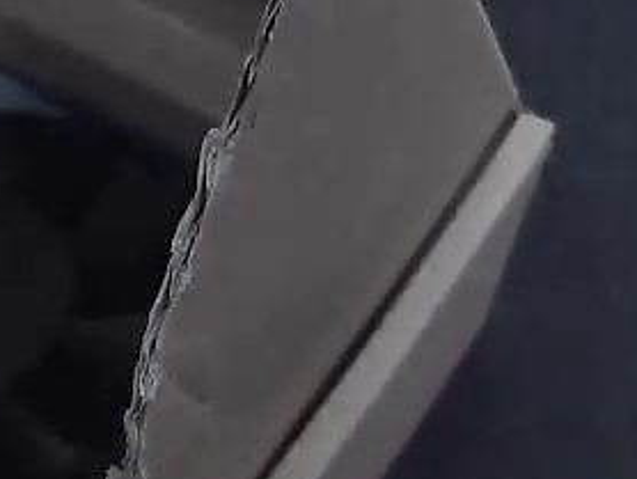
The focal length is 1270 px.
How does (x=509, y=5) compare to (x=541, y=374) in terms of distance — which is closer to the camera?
(x=541, y=374)

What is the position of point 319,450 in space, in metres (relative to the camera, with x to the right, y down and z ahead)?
(0.000, 0.030, 0.177)

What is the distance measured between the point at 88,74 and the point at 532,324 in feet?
0.41

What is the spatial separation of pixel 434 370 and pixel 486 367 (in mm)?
41

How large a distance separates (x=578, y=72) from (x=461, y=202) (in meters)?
0.14

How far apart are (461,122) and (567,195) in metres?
0.12

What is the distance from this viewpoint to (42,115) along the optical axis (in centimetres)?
28.6

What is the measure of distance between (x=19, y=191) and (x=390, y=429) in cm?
10.5

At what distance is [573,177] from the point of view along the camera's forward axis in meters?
0.31

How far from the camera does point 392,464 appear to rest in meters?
0.27

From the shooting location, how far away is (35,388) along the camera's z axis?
0.26 metres

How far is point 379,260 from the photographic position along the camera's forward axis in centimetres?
18.1

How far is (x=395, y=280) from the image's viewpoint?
19.4cm

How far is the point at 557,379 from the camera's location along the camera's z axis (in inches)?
11.10

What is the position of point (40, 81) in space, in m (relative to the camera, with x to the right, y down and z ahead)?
(-0.065, -0.037, 0.289)

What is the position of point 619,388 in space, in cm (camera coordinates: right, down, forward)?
(7.0, 3.4, 28.1)

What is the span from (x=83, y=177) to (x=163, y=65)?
0.104 feet

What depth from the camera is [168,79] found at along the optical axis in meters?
0.29

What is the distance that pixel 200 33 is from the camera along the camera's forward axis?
27.0cm
